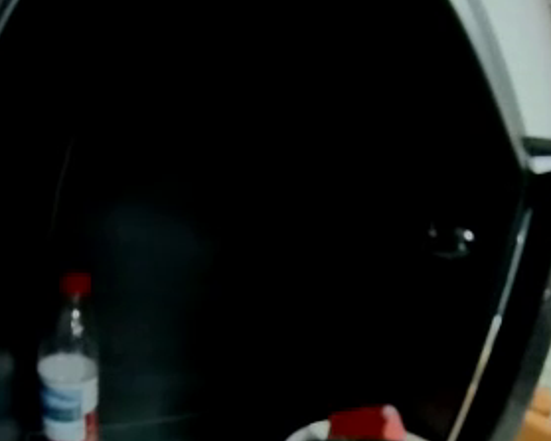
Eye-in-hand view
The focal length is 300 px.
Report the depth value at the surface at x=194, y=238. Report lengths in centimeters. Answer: 37.4 centimeters
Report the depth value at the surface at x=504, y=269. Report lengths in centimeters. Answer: 20.5 centimeters
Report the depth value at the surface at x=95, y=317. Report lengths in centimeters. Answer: 31.0 centimeters
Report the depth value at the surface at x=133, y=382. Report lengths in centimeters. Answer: 32.8 centimeters
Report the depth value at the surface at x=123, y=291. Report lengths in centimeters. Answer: 32.9 centimeters
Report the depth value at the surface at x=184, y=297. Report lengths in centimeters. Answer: 36.9 centimeters
